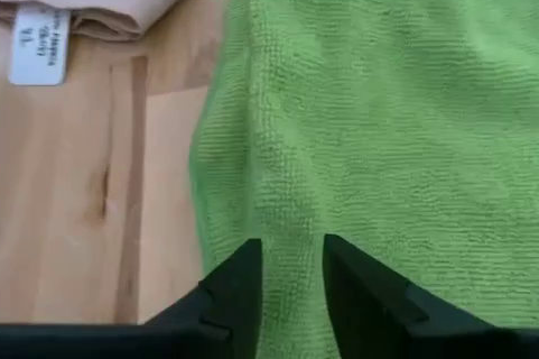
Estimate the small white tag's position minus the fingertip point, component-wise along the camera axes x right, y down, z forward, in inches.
(-5.5, -4.3, 3.9)
